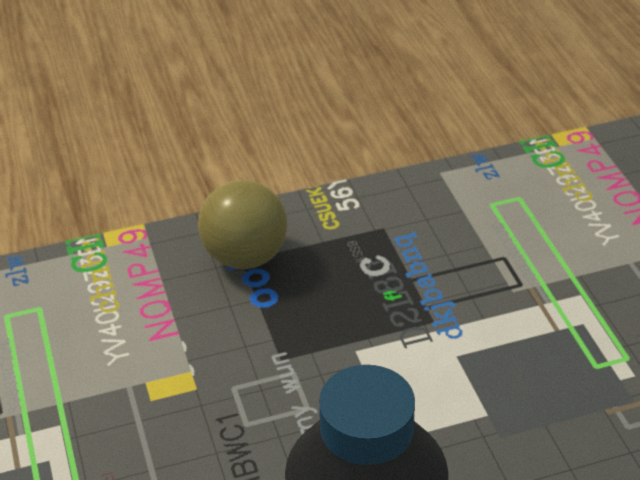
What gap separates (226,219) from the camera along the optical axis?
58.3cm

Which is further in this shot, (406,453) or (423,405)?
(423,405)

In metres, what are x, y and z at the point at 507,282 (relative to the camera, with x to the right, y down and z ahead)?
(0.090, 0.020, 0.601)

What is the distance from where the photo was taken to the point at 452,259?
24.17 inches

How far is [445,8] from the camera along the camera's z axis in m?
2.145

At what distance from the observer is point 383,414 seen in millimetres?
388

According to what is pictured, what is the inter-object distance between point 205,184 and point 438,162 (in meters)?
1.166

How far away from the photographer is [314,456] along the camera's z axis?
0.403m

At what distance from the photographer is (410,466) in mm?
398

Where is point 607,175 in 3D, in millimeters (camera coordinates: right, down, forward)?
(151, -34, 659)

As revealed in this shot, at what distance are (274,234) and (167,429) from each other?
0.108 metres

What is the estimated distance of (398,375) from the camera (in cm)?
40.0

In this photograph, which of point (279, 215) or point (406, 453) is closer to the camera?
point (406, 453)

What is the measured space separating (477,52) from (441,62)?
0.217 feet

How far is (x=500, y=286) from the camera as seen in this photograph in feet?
1.966

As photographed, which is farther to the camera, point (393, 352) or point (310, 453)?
point (393, 352)

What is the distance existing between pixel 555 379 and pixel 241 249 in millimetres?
155

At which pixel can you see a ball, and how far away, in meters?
[242, 224], 0.582 meters
